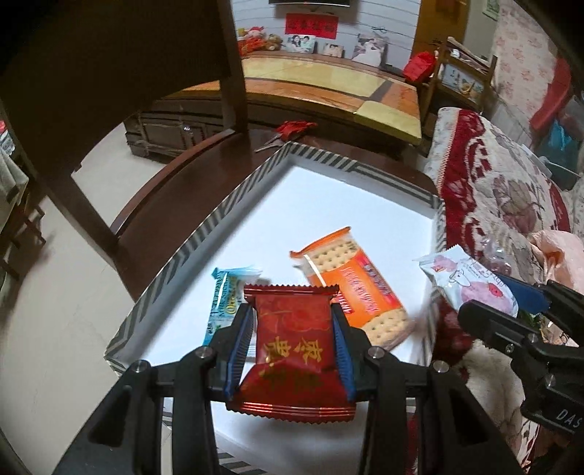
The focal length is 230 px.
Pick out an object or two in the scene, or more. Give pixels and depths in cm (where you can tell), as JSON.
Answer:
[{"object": "low wooden table", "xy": [329, 88], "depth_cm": 52.4}, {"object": "red floral blanket", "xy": [493, 190]}, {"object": "orange cracker packet", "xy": [350, 285], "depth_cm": 17.9}, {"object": "dark wooden chair seat", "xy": [204, 157], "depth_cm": 32.5}, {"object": "light blue packet", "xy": [226, 296], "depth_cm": 16.6}]

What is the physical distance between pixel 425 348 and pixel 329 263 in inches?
4.36

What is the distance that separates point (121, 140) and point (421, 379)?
200.8cm

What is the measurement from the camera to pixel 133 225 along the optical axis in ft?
0.801

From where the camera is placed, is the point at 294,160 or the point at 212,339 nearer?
the point at 212,339

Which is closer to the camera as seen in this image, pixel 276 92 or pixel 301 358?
pixel 301 358

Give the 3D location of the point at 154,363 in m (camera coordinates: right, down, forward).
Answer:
(-0.117, 0.097, 0.152)

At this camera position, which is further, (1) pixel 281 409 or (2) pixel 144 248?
(2) pixel 144 248

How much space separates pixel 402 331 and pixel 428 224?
0.529 ft

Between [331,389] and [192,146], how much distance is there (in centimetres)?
96.0

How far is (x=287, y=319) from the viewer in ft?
0.311

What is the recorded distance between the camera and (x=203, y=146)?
342 mm

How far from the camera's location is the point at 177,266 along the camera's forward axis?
18.1 centimetres

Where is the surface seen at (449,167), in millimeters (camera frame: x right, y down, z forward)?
(339, -177, 360)

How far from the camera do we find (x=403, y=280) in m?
0.207

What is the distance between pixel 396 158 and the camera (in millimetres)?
473

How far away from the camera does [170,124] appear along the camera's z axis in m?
0.748

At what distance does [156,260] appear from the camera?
0.217 meters
